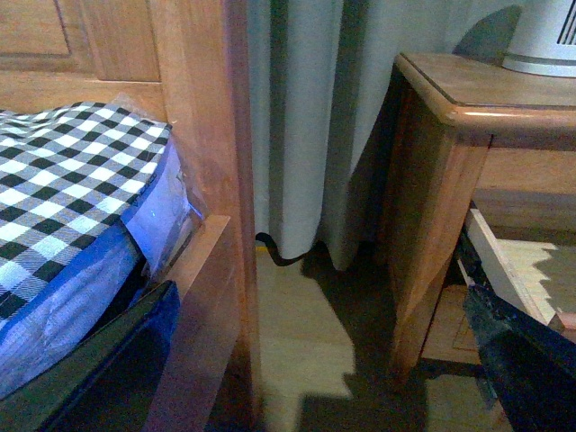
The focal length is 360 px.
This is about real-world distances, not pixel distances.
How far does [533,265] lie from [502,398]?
0.414 meters

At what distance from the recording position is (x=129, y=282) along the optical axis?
0.219 meters

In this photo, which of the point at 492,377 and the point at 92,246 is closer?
the point at 492,377

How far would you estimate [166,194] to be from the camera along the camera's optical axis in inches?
10.33

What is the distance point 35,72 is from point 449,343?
59.9 cm

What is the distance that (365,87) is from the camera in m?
0.663

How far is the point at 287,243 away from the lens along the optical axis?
0.900 meters

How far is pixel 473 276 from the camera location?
40.1 cm

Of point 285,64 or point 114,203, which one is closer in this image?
point 114,203

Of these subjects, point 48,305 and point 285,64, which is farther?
point 285,64

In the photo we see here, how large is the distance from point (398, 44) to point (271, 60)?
0.232 metres

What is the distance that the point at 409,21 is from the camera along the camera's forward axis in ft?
2.042

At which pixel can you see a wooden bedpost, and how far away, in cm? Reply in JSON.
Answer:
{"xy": [199, 116], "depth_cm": 29.4}

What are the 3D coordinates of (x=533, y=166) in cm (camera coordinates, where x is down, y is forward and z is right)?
(-5.6, 36.7, 25.3)

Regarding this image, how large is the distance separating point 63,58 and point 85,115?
60 millimetres

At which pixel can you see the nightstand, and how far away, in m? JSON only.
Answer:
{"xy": [449, 100], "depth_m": 0.364}

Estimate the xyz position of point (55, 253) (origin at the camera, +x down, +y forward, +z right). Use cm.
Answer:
(1.5, 17.1, -11.1)

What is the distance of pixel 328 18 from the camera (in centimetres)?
61.2

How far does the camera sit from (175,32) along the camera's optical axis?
0.263 metres

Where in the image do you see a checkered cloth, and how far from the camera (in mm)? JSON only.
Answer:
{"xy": [62, 189], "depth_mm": 207}

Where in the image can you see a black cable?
(275, 256)
